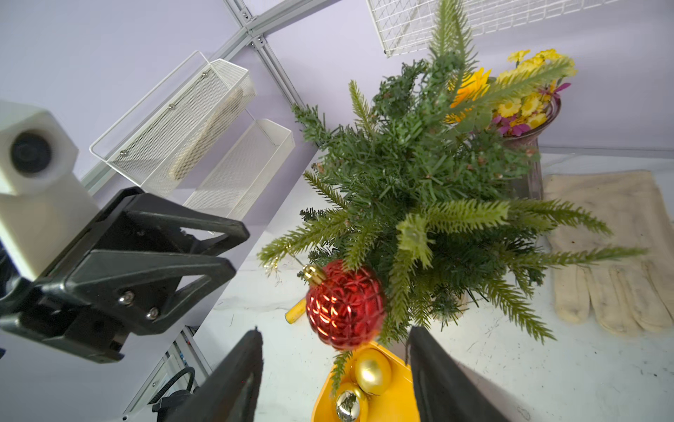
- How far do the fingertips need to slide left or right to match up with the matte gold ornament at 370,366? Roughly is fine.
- 0.06 meters right
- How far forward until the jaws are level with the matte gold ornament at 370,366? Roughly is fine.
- approx. 0.16 meters
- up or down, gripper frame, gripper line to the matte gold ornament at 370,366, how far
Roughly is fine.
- 0.28 meters down
